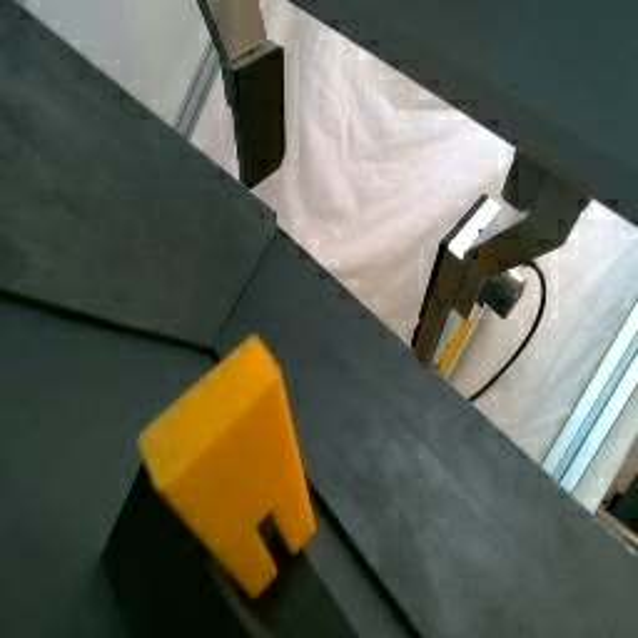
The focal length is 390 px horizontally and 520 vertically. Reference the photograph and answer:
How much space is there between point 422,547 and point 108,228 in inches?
15.60

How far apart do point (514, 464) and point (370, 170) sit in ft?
1.423

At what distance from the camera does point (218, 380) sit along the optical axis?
0.490 ft

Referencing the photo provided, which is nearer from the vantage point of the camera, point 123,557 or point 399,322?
point 123,557

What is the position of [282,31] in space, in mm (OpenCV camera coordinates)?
(-63, -479, 853)

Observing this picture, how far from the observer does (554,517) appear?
1.280 feet

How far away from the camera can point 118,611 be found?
199mm

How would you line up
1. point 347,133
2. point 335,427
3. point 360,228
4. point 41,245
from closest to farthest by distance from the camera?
point 41,245, point 335,427, point 360,228, point 347,133

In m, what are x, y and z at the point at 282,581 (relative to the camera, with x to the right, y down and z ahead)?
(-0.018, 0.126, 0.250)

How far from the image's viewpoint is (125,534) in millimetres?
207

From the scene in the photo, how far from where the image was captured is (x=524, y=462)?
42.5 cm

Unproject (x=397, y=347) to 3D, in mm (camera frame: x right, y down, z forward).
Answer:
(113, 26, 516)

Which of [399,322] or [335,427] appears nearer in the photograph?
[335,427]

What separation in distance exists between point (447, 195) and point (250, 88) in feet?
1.762

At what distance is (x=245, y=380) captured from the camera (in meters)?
0.148

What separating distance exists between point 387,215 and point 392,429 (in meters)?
0.314

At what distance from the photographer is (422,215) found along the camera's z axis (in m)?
0.628

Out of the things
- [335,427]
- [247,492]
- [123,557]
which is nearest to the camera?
[247,492]

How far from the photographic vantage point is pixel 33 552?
19.4 centimetres

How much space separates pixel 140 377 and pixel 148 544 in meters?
0.197

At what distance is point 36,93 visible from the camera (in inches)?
14.12

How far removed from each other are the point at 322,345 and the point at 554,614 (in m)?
0.315
